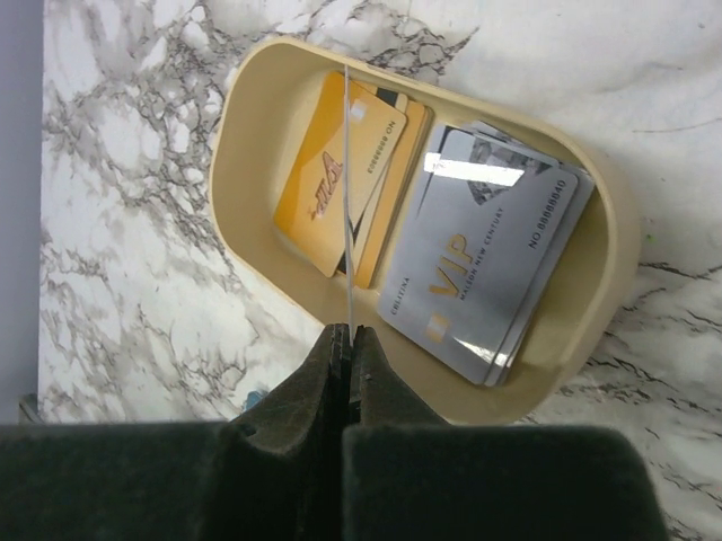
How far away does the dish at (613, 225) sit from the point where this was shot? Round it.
12cm

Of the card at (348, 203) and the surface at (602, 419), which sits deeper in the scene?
the card at (348, 203)

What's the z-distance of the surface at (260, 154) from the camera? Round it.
26cm

